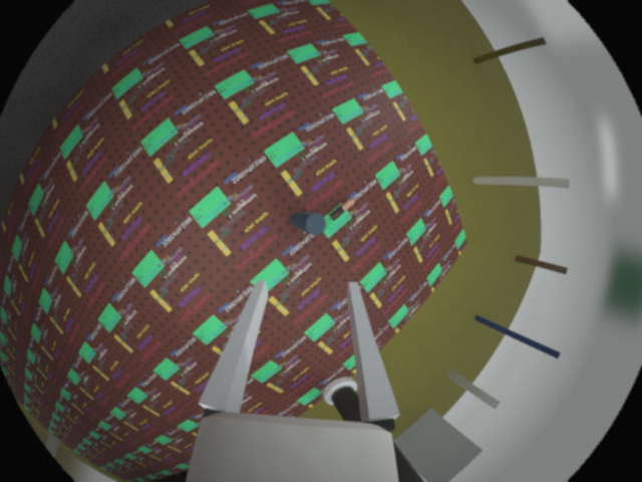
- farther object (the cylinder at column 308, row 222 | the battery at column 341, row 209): battery
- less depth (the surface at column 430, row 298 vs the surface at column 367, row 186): surface at column 367, row 186
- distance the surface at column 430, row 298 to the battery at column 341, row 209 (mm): 1467
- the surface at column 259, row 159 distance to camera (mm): 310
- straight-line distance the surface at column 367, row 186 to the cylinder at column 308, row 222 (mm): 178
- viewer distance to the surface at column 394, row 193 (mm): 418
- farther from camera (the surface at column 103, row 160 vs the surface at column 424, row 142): surface at column 424, row 142
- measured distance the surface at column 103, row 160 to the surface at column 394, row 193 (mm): 555
